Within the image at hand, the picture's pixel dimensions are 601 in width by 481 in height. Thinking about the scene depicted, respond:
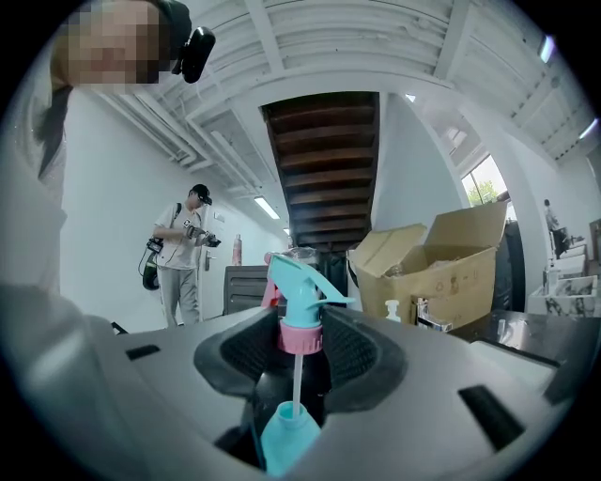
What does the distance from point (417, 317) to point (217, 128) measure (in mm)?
2394

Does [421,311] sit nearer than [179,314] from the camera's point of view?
Yes

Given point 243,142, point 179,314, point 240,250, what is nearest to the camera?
point 240,250

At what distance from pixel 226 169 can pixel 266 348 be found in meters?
2.435

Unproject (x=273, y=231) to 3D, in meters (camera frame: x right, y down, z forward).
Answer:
(-0.859, -0.253, 4.572)

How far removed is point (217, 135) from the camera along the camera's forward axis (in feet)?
4.158

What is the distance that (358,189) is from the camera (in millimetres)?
1843

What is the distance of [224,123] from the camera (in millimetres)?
1329

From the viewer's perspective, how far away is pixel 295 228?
92.85 inches

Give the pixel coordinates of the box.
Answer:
(441, 268)

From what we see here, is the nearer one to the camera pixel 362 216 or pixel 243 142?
pixel 243 142

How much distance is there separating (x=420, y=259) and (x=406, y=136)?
3.631 ft

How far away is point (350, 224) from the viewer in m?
2.215

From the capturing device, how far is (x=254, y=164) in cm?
210.9

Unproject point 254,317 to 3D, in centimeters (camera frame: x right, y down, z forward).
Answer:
(-2.9, 4.9, 8.0)

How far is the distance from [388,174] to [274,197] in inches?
88.86

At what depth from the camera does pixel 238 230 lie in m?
2.902

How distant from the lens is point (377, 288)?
0.458m
